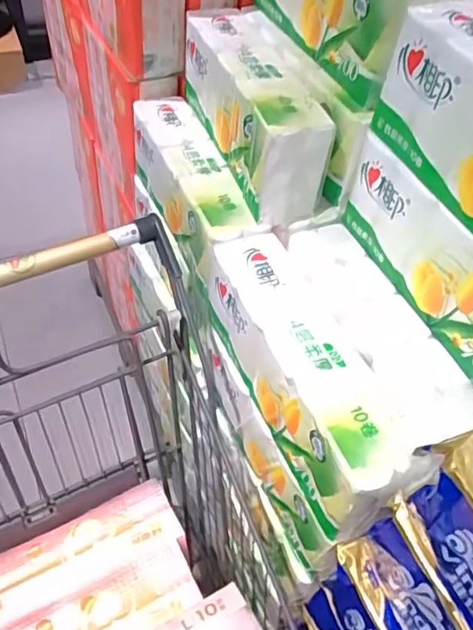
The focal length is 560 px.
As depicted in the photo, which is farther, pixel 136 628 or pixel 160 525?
pixel 160 525

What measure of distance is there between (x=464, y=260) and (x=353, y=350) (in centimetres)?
15.1

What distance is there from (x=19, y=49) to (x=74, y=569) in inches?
94.72

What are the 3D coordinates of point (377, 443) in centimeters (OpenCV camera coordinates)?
(13.7, 12.5, 54.8)

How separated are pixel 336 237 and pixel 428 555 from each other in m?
0.41

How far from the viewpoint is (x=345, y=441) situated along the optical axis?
1.800ft

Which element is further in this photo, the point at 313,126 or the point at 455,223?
the point at 313,126

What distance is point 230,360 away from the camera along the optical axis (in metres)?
0.77

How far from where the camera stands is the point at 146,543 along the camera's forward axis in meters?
0.70

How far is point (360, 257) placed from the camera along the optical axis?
71.7cm

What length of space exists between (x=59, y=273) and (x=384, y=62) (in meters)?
1.36

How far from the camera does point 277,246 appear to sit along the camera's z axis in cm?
72.7

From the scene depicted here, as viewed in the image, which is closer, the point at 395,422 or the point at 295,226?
the point at 395,422

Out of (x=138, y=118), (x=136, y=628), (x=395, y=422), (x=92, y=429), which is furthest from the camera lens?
(x=138, y=118)

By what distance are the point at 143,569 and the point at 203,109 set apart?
2.168ft

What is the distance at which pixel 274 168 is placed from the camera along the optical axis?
2.230 feet

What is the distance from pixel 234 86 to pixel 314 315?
1.049 ft

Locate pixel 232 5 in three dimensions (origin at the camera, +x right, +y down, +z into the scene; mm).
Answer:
(-7, -484, 860)

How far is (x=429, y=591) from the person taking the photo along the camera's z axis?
47.3 cm

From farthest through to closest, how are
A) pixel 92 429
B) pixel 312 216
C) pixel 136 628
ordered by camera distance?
pixel 312 216, pixel 92 429, pixel 136 628

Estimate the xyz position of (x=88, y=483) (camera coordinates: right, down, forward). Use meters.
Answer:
(-0.192, 0.218, 0.732)

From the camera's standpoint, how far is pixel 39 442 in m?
0.67

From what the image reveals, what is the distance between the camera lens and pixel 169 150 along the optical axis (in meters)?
0.83
